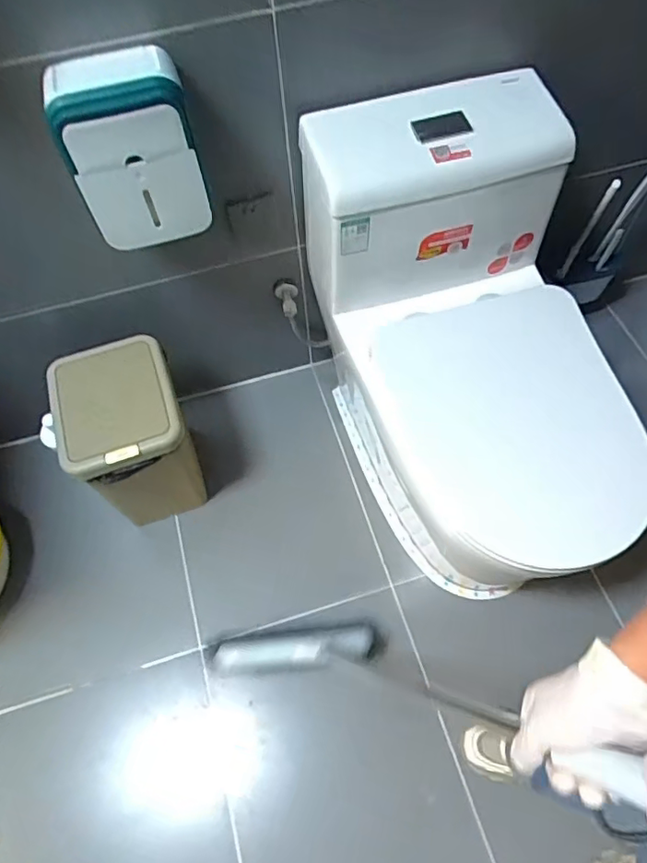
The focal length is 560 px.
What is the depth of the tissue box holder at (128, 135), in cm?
77.1
